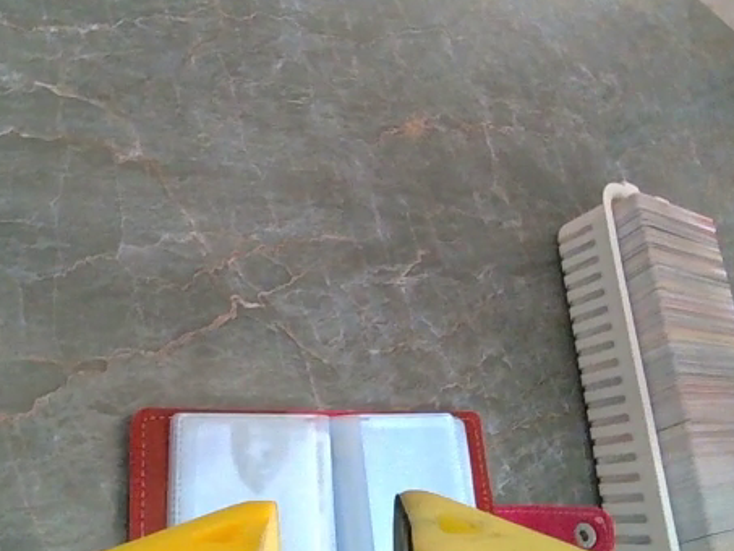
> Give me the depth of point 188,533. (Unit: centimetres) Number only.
7.6
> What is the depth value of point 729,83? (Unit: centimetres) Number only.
69.8
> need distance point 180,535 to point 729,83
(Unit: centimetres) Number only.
77.9
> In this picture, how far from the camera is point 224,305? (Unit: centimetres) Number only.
23.5
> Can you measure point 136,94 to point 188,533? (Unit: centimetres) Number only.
20.4
